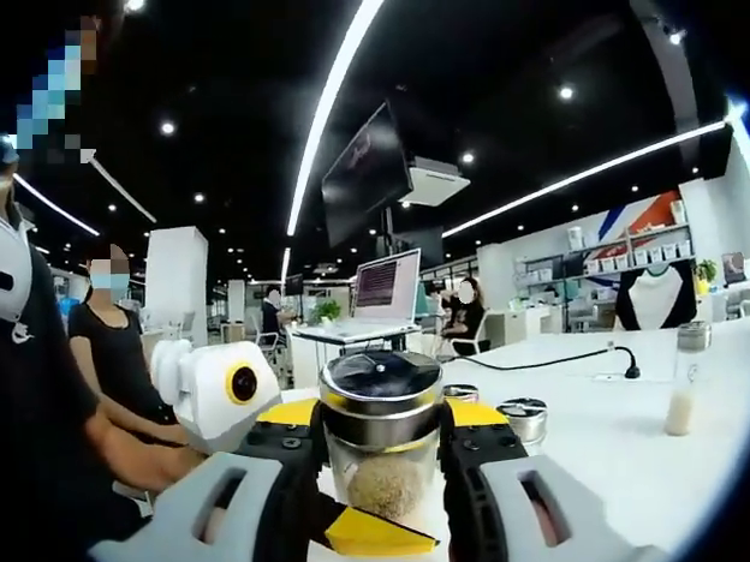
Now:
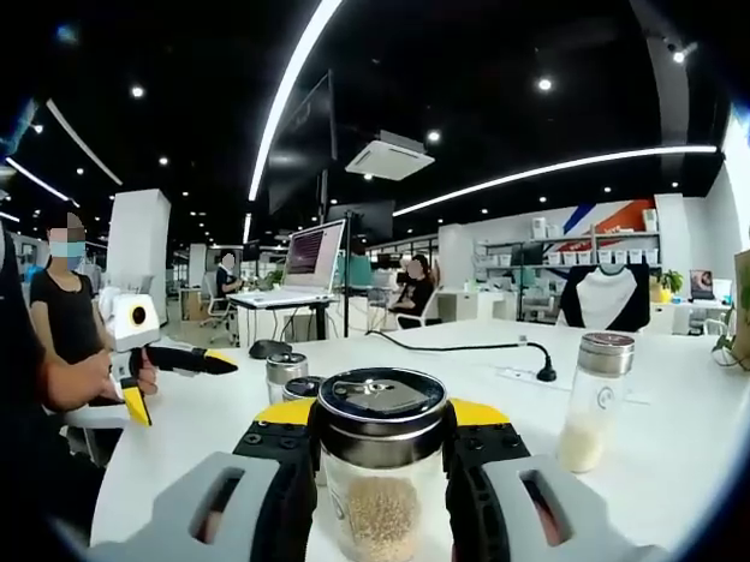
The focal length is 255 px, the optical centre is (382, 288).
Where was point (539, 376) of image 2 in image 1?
[626, 375]
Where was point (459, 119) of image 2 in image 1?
[488, 139]
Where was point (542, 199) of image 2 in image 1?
[575, 208]
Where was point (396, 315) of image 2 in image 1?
[450, 340]
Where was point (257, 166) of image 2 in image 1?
[295, 201]
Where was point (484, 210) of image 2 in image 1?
[520, 227]
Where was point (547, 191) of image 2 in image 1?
[578, 199]
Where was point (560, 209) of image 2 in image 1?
[593, 215]
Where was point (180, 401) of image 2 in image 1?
hidden
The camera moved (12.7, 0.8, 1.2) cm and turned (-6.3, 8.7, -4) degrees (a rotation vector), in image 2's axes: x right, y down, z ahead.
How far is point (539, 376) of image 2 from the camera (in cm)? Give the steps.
Match in image 1: (626, 375)
Lens distortion: too large to triangulate
Estimated depth: about 34.4 cm
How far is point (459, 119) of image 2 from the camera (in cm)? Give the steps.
Match in image 1: (488, 139)
Lens distortion: too large to triangulate
Estimated depth: about 258.3 cm
